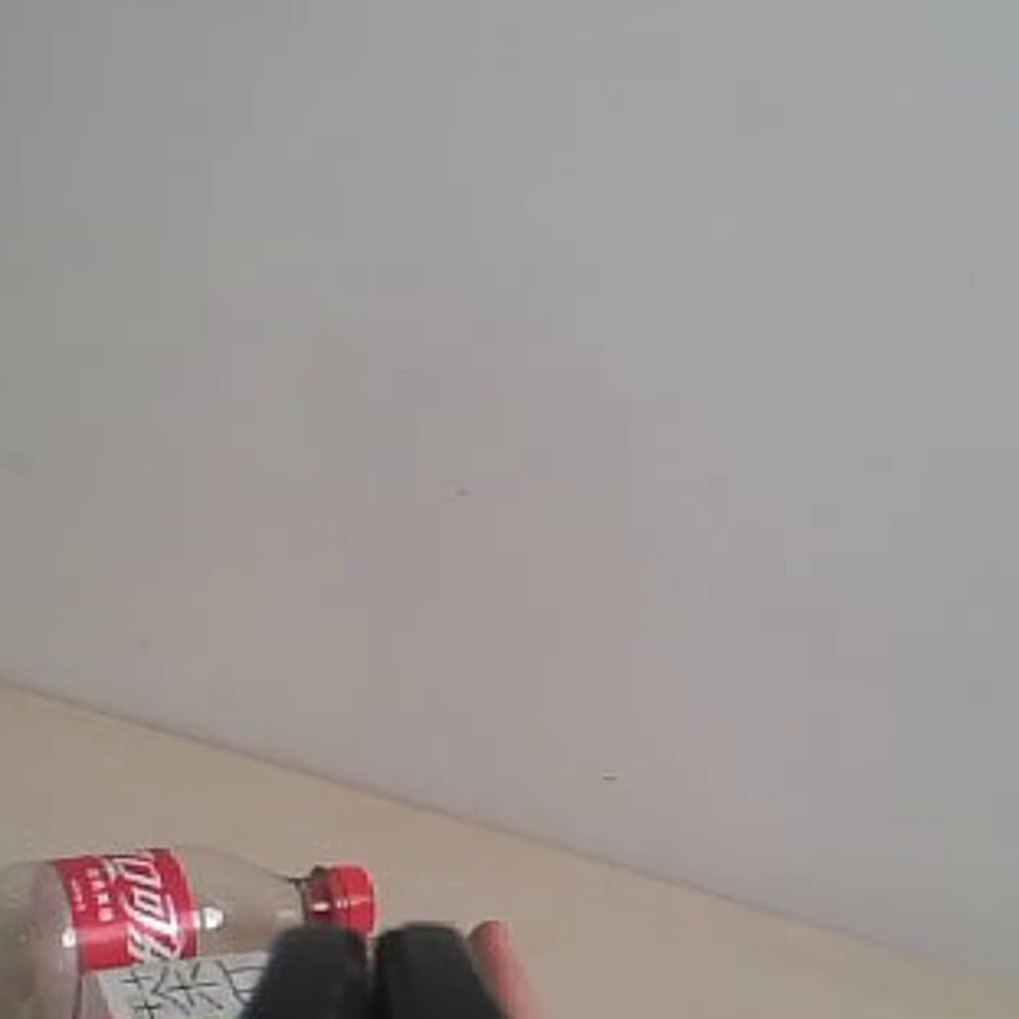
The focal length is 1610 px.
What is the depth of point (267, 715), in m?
0.807
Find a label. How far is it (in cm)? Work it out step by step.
Pixel: (129, 902)
Edges: (74, 916), (191, 899)
Apparent span = √((191 − 74)² + (916 − 899)²) = 118 px
Real span ≈ 4.3 cm
Depth = focal length × real span / apparent span = 1610 × 4.3 / 118 = 58.7 cm
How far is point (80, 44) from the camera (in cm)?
72.4
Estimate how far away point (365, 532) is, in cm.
75.6
